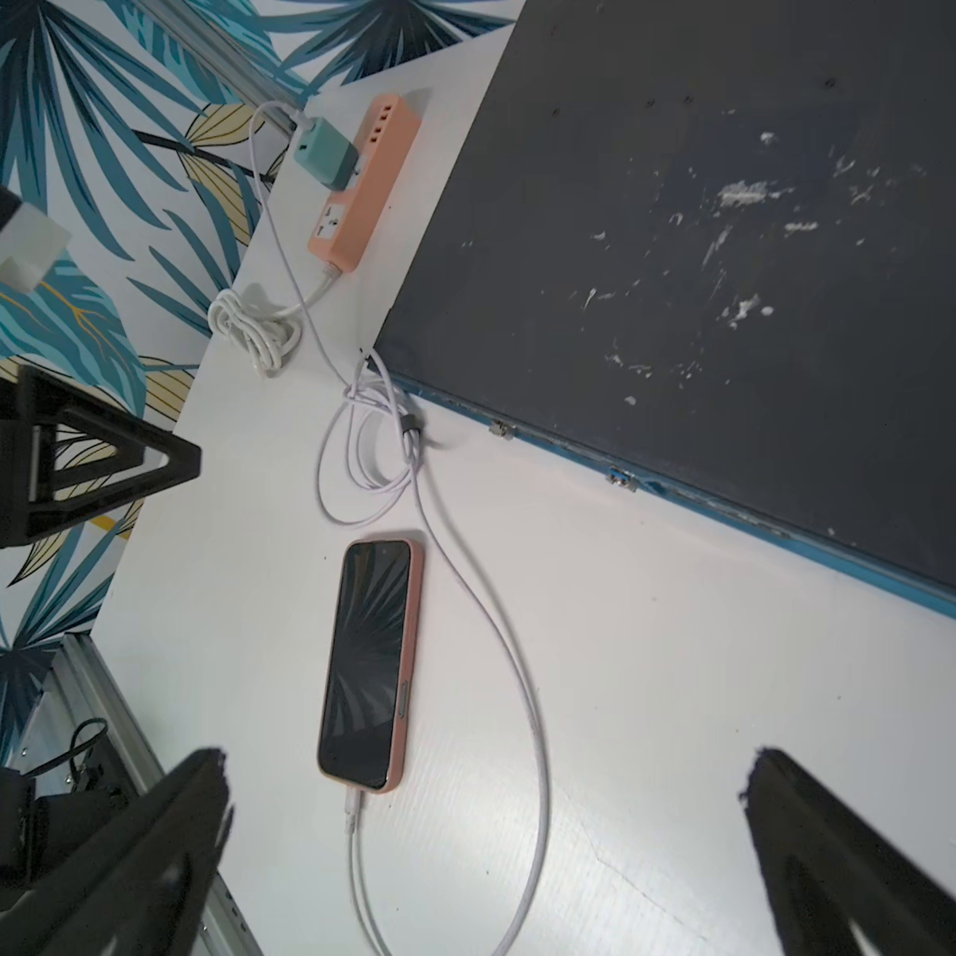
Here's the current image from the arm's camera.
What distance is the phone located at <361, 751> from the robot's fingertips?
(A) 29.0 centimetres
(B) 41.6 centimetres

A

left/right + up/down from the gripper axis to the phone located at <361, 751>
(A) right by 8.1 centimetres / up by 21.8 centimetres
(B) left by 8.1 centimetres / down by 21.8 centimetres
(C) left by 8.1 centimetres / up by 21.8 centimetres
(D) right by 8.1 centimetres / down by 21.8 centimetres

B

